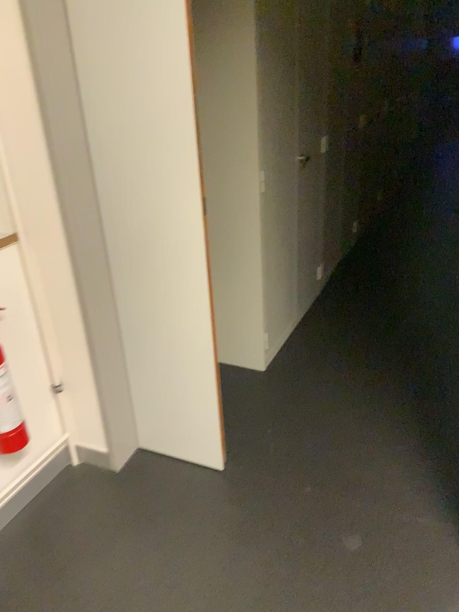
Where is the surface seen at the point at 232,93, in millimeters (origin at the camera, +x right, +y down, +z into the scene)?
(11, -865, 2138)

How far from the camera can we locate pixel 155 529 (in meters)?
1.81

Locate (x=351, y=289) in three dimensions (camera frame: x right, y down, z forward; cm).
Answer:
(81, -11, 352)

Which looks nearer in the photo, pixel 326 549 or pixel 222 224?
pixel 326 549

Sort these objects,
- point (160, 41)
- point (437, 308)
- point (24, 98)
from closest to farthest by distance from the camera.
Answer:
point (160, 41), point (24, 98), point (437, 308)

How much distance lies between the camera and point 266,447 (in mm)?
2153

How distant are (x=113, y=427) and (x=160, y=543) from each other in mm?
479

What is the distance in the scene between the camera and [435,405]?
2.34 metres

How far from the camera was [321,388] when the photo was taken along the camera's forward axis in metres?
2.52

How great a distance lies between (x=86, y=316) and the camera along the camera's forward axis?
1811mm

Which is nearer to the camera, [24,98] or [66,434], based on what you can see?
[24,98]

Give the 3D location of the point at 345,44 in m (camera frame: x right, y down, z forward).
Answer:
(0.75, -1.68, 3.36)

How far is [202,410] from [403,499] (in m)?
0.78

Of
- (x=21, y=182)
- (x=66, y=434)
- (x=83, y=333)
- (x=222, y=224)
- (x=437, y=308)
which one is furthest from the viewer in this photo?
(x=437, y=308)

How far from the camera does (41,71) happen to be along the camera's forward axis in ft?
4.88

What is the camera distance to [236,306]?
101 inches

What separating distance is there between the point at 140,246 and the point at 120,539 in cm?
99

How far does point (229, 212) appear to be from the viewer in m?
2.38

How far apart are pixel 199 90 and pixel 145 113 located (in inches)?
29.3

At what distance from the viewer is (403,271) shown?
3729 mm

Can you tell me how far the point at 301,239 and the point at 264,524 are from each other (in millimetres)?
1657

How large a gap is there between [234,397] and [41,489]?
3.00 feet

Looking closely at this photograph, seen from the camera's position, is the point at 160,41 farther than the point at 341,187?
No
